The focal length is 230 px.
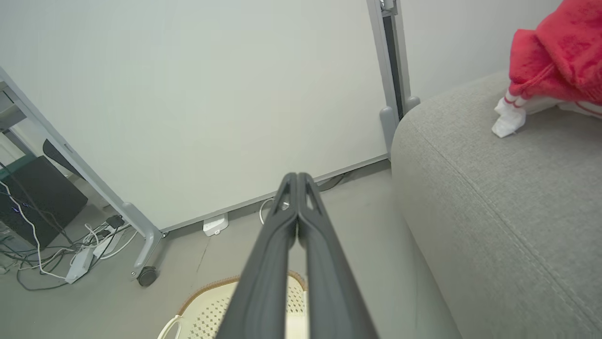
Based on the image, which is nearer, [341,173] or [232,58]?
[232,58]

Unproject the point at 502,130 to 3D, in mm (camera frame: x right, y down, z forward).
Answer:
(232, -42, 254)

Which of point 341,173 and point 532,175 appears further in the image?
point 341,173

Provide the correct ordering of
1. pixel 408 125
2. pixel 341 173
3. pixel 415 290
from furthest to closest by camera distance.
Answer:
pixel 341 173 > pixel 415 290 > pixel 408 125

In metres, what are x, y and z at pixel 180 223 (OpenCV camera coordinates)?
(-0.454, 0.216, 0.876)

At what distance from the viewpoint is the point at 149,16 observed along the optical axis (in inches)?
20.62

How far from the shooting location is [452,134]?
0.310 meters

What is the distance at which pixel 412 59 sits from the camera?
24.18 inches

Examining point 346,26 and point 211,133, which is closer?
point 346,26

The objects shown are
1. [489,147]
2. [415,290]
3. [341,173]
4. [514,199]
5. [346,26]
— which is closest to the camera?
[514,199]

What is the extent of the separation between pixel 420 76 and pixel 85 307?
4.523ft

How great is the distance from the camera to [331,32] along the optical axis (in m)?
0.566

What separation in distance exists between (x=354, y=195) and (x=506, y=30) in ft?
2.032

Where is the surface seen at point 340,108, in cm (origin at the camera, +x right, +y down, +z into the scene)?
(11.9, -17.2, 67.0)

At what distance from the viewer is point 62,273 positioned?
3.378 feet

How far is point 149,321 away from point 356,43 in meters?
0.973

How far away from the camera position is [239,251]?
0.757 metres

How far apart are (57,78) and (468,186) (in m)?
0.934

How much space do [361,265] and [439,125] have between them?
0.388m

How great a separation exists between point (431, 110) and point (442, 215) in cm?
18.7

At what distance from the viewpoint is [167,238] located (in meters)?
0.965

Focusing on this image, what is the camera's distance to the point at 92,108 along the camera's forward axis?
62.8cm

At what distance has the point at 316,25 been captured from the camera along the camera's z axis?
0.555 meters
